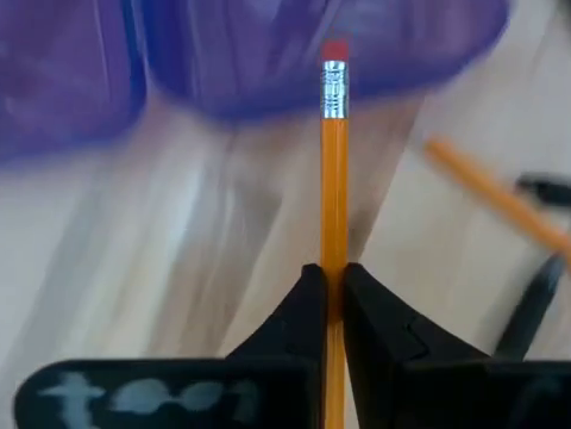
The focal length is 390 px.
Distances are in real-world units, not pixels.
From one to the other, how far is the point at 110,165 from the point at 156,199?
0.03 meters

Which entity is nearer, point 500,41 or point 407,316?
point 407,316

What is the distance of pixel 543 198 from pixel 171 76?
0.18 metres

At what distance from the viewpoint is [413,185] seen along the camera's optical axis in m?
0.18

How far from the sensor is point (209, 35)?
0.602 ft

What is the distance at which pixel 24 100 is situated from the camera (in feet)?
0.62

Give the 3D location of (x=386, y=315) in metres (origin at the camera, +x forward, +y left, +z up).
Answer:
(0.073, -0.019, -0.019)

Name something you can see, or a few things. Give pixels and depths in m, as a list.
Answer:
- orange pencil (334, 215): 0.098 m

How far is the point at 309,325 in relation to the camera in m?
0.07

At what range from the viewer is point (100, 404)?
3.6 cm

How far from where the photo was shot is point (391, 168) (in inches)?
7.24

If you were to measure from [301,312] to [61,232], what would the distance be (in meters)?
0.15

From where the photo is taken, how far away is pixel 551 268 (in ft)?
0.58

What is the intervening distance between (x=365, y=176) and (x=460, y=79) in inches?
2.71

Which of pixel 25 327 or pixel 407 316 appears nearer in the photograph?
pixel 407 316

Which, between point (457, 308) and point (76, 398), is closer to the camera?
point (76, 398)

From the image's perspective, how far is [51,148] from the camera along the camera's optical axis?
18.3cm

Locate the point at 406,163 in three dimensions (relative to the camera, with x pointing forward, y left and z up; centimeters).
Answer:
(18.4, -5.8, 2.4)
